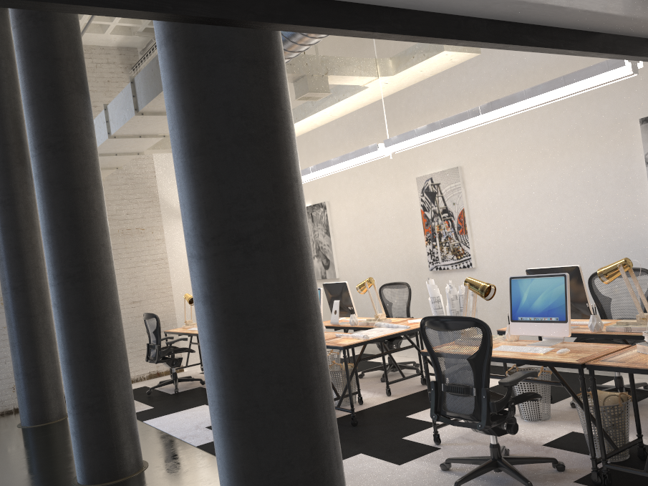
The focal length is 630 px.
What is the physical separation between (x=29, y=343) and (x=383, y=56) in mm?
5674

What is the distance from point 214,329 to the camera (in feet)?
8.22

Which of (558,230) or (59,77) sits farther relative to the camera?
(558,230)

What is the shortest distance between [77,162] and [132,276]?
4902 mm

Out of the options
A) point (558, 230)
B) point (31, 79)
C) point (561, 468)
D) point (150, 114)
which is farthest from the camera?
point (558, 230)

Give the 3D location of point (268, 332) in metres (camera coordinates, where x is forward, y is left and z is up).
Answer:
(2.46, 0.21, -0.35)

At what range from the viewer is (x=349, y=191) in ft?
30.2

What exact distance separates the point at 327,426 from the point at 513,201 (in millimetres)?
4844

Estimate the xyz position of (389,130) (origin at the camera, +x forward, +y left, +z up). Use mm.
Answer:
(8344, -862, 1471)

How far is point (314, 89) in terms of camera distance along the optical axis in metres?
5.50

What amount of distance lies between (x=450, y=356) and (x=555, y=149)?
327cm

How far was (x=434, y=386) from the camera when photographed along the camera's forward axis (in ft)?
13.3

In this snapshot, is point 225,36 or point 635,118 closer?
point 225,36

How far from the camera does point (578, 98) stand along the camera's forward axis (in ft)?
19.9

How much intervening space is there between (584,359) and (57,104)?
428 cm

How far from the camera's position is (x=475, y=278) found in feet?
24.2

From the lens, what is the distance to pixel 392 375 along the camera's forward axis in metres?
7.53

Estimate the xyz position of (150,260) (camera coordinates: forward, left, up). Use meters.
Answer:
(9.93, 2.73, -0.28)

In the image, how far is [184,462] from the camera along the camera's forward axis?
17.3ft

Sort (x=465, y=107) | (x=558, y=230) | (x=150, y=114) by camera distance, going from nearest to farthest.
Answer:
(x=150, y=114) < (x=558, y=230) < (x=465, y=107)

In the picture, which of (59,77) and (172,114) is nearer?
(172,114)

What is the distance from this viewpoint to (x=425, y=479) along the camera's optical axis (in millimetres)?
4143

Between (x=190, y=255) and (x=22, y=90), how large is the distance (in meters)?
3.43
